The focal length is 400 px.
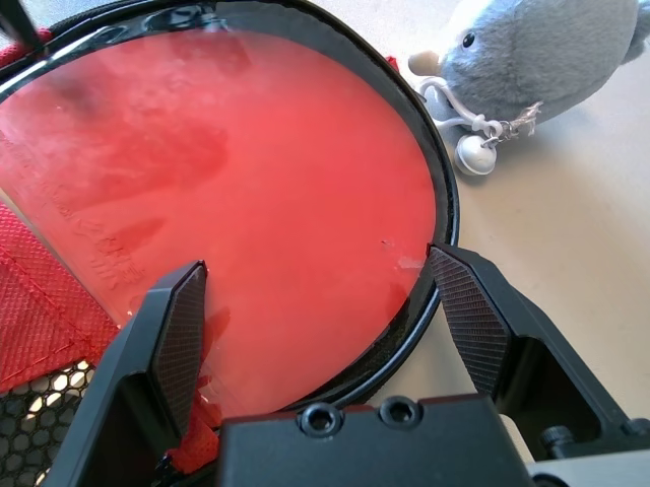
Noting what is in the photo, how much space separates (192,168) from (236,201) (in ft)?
0.059

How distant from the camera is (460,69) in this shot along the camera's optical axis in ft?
0.566

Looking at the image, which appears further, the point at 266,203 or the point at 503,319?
the point at 266,203

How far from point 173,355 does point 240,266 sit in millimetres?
40

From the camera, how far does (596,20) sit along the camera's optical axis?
151mm

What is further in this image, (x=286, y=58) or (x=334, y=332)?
(x=286, y=58)

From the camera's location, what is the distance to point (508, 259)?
6.35 inches

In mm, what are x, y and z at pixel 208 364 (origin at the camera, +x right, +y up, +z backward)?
(-30, -33, -108)

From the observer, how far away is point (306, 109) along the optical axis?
153 millimetres

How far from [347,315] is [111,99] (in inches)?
4.17

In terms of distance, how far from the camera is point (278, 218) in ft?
0.427

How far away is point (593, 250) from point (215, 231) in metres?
0.159

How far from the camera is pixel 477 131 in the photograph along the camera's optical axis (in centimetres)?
18.1

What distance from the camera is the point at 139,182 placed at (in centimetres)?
12.3

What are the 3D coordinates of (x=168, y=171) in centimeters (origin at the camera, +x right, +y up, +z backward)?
(-4.8, 2.3, -12.7)

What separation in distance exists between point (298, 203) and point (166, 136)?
49 mm

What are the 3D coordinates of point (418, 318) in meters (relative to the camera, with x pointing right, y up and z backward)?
(0.032, -0.024, -0.129)

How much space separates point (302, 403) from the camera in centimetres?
10.9

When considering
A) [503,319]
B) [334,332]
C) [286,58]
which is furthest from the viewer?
[286,58]

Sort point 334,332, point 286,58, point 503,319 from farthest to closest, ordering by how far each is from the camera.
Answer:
point 286,58 > point 334,332 > point 503,319

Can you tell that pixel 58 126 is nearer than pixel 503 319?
No

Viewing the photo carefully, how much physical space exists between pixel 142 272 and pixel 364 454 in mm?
83

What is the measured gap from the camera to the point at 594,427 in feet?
0.208
